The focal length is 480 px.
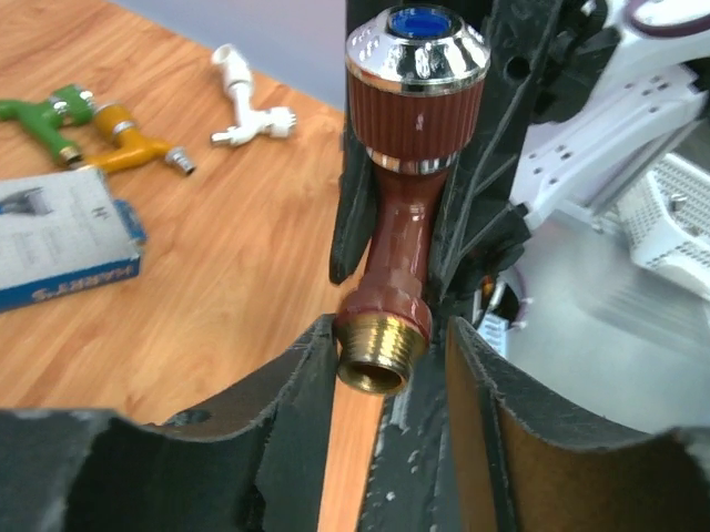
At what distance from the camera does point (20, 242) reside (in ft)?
1.35

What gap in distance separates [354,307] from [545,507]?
8.0 centimetres

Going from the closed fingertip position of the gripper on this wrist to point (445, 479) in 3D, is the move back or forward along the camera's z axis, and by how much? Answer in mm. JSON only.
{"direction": "forward", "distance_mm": 279}

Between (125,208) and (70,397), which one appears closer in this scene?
(70,397)

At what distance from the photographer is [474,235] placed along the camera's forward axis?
18.8cm

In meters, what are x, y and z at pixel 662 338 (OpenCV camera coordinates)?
(0.453, 0.107, 0.663)

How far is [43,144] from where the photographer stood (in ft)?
1.65

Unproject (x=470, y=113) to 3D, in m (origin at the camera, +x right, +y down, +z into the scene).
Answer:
(0.032, -0.042, 0.130)

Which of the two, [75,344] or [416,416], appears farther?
[416,416]

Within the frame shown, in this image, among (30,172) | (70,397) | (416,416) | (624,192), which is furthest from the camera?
(624,192)

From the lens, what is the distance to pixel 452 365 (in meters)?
0.13

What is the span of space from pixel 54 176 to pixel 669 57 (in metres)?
0.53

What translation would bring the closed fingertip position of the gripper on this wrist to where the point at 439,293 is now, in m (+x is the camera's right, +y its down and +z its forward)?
(0.015, -0.010, 0.001)

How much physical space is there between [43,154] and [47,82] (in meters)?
0.12

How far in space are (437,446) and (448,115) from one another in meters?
0.39

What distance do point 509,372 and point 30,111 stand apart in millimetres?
572

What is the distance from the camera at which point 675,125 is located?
0.43 meters

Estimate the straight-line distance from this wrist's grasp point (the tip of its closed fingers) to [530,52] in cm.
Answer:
10.1

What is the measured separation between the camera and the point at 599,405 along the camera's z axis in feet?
1.79

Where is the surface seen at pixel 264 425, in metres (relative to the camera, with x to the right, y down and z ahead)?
(-0.013, 0.023, 0.071)

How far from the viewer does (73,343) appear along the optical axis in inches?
16.01

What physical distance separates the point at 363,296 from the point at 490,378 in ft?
0.15

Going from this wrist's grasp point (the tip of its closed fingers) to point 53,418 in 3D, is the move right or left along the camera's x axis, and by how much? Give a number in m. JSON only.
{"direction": "left", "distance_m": 0.034}

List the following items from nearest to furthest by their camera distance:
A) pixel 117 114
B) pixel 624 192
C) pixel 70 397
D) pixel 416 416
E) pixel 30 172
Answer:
pixel 70 397, pixel 416 416, pixel 30 172, pixel 117 114, pixel 624 192

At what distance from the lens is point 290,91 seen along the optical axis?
0.72m

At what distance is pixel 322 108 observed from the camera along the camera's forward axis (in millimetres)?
720
